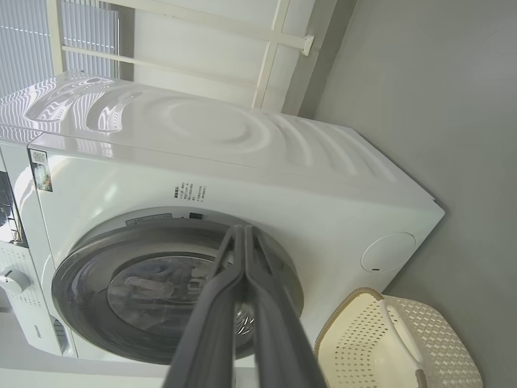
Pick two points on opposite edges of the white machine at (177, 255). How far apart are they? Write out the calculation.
Real size ≈ 61.3 cm
Endpoints: (158, 363), (206, 98)
Size in the image = √((206 - 158)² + (363 - 98)²) = 269 px
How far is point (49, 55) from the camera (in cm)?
97.1
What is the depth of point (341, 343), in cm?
57.9
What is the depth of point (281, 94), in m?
1.170
